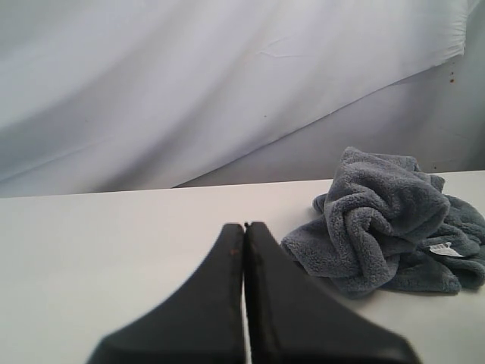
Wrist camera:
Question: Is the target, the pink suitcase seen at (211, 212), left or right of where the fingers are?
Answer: no pink suitcase in view

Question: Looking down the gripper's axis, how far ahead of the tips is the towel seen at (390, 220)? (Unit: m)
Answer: 0.179 meters

